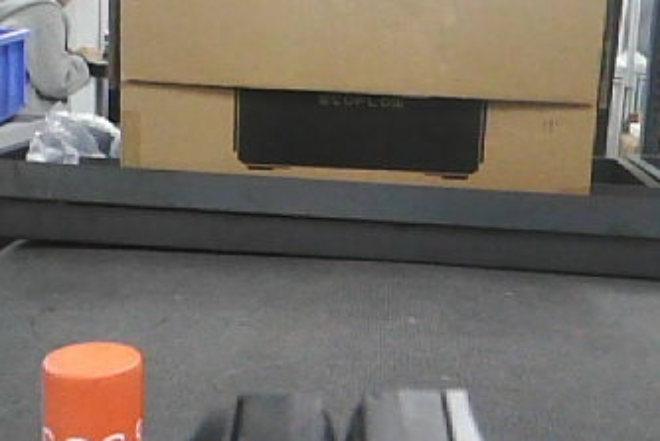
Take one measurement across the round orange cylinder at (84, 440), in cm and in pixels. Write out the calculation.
Real size ≈ 4.5 cm
Endpoints: (42, 440), (141, 440)
Size in pixels = 141 − 42 = 99 px
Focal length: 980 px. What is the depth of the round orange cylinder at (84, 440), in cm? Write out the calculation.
Depth = focal length × real size / size in pixels = 980 × 4.5 / 99 = 44.5 cm
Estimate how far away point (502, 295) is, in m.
0.859
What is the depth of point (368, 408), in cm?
10.5
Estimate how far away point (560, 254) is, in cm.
94.0
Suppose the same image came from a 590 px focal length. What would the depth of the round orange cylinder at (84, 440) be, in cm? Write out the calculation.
Depth = focal length × real size / size in pixels = 590 × 4.5 / 99 = 26.8 cm
